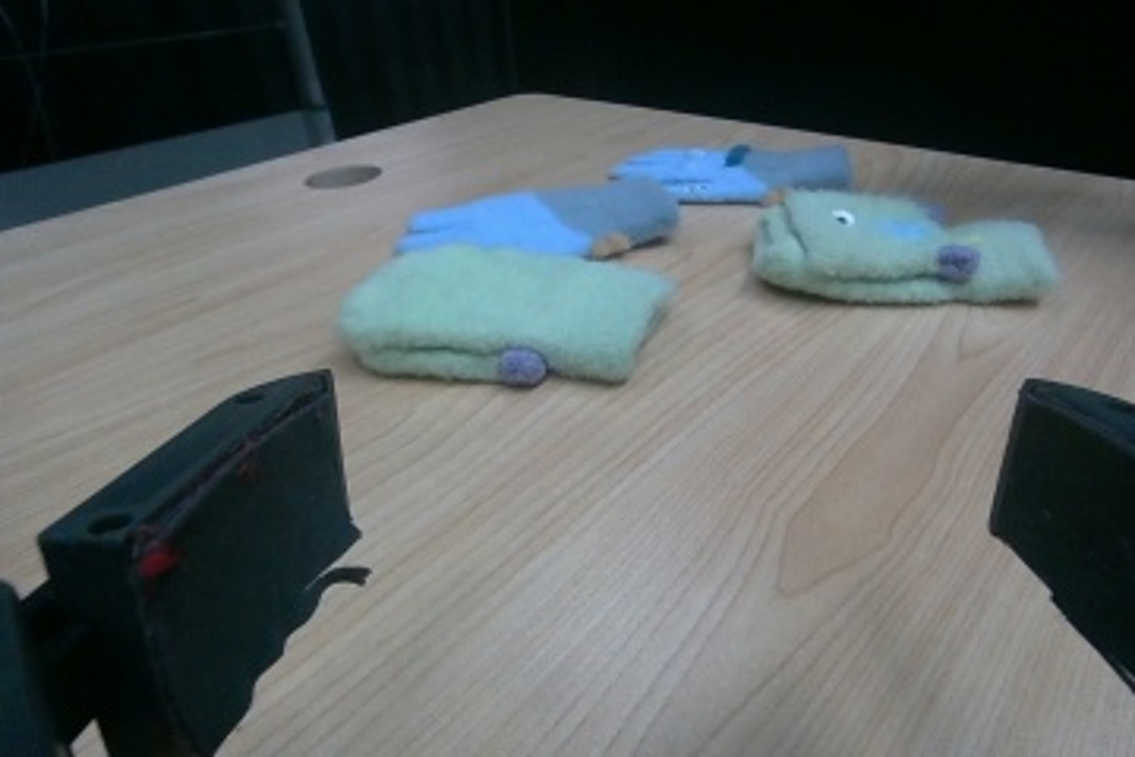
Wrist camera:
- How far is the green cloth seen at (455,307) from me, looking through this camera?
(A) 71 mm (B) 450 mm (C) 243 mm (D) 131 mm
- C
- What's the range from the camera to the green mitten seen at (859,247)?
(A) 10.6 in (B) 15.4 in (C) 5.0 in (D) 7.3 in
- A
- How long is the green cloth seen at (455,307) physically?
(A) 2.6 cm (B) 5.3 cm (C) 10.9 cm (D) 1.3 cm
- C
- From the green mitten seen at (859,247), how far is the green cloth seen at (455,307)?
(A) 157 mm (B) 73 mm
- A
